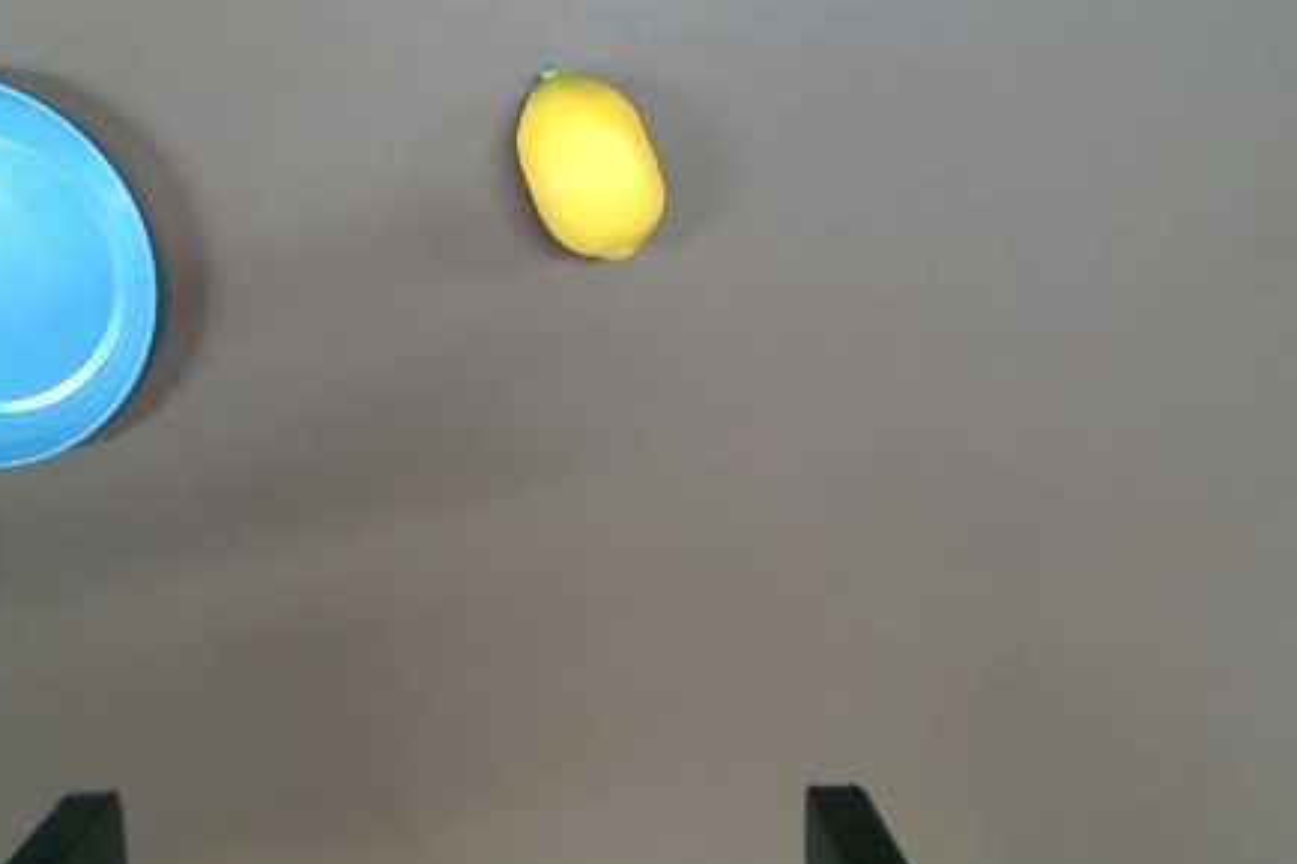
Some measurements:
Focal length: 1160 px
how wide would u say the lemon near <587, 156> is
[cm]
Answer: 5.7 cm
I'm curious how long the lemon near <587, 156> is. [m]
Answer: 0.093 m
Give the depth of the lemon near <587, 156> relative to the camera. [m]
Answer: 0.520 m
